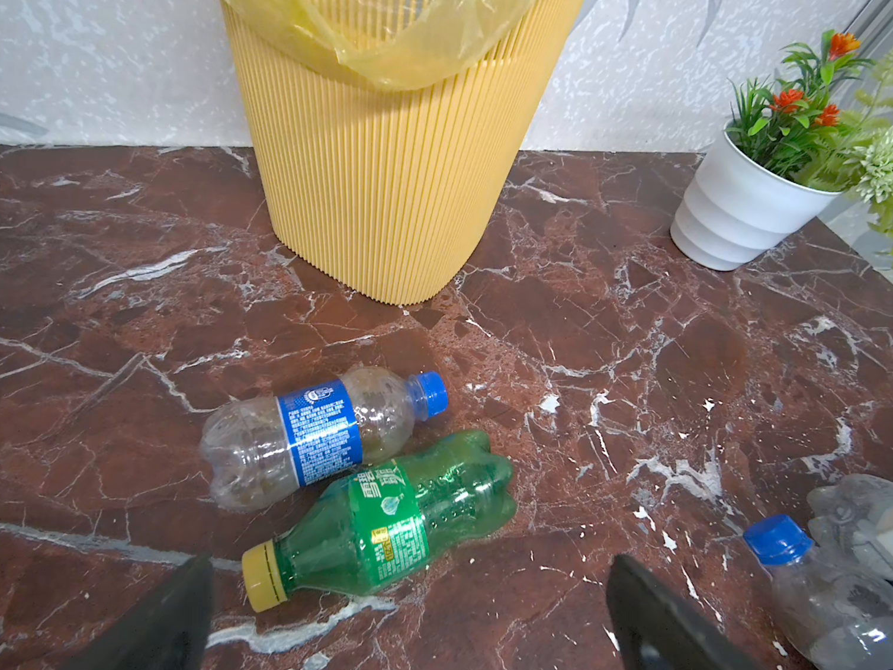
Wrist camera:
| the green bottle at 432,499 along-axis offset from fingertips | 10 cm |
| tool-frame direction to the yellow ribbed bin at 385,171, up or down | up |
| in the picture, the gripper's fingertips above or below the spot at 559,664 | above |
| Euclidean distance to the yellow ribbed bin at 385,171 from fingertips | 24 cm |
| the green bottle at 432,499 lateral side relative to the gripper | right |
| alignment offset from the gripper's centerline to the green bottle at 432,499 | right by 2 cm, down by 8 cm |
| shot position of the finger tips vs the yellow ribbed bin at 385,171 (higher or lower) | lower |
